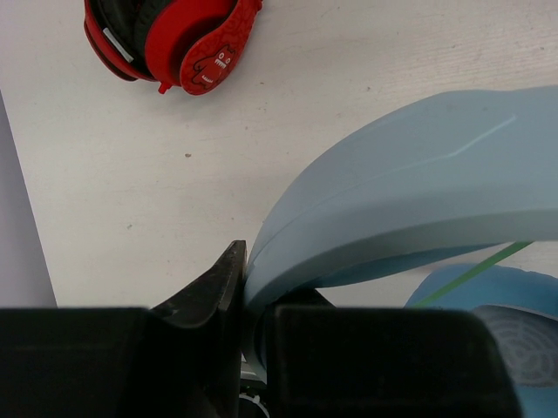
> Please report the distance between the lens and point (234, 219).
35.6cm
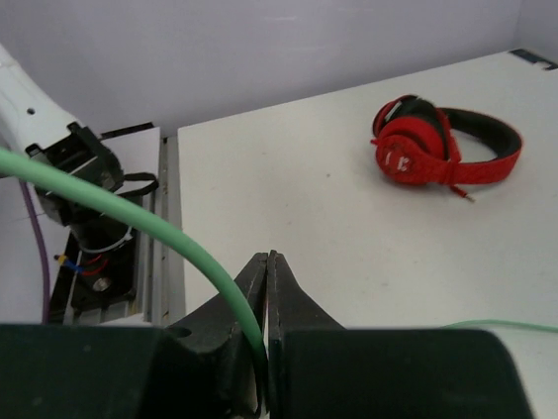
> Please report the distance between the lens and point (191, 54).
67.4cm
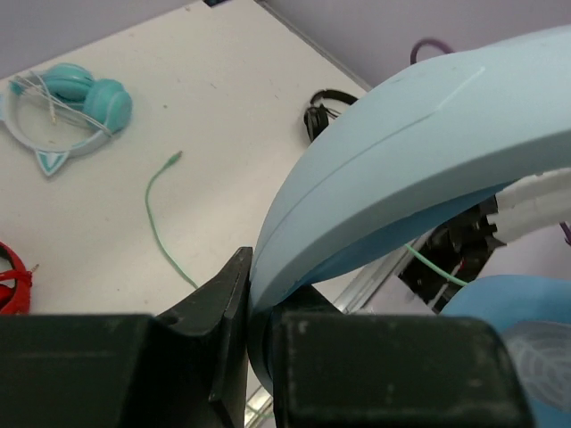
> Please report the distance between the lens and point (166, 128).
65.7cm
